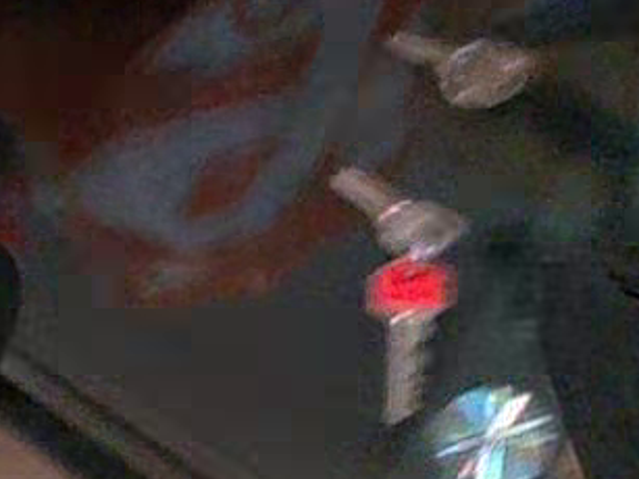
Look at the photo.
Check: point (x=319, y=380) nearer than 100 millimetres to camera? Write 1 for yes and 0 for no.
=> 0
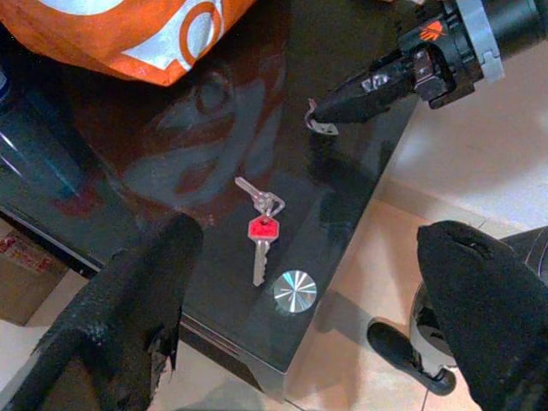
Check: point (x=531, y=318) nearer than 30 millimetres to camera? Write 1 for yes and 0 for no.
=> 0
